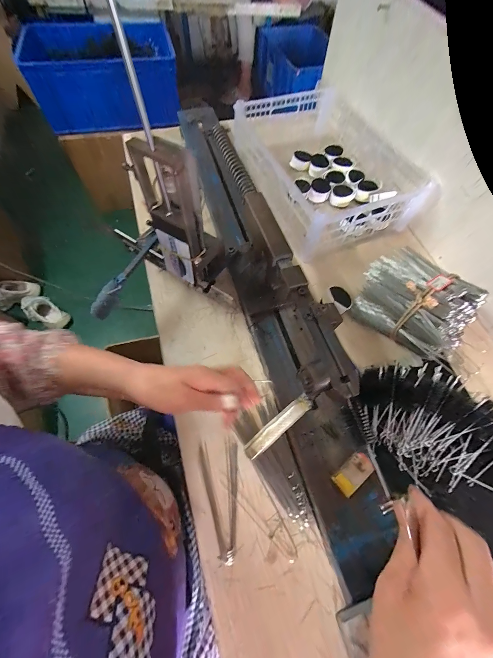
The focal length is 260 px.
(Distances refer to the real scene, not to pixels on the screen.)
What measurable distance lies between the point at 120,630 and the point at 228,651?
0.225 metres

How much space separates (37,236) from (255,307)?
139.8cm

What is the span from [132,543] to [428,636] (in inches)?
8.48

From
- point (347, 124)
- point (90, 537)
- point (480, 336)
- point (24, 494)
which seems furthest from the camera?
point (347, 124)

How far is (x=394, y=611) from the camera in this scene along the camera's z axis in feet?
0.530

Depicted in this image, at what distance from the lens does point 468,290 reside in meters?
0.410

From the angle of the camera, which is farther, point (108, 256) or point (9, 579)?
point (108, 256)

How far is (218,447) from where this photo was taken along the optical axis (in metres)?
0.394

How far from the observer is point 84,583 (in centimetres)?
17.6

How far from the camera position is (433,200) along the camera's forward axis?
50.4 cm

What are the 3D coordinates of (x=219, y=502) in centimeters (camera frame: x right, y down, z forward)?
(-3.8, 24.2, 36.0)

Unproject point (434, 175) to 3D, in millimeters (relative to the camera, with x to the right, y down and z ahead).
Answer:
(353, -289, 483)

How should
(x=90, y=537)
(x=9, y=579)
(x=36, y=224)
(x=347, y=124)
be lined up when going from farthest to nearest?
(x=36, y=224), (x=347, y=124), (x=90, y=537), (x=9, y=579)

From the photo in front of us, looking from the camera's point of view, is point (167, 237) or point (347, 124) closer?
point (167, 237)

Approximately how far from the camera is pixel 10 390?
11.44 inches

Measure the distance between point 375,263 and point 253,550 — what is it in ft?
1.614

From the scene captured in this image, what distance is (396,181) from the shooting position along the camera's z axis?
557 mm

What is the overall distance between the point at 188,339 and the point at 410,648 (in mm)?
420

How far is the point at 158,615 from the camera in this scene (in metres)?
0.208

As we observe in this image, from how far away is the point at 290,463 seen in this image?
0.378 m

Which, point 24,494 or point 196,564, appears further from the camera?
point 196,564

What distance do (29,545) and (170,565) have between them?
0.148 meters

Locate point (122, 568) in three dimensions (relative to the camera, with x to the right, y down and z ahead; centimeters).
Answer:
(-9.9, 18.9, 20.4)
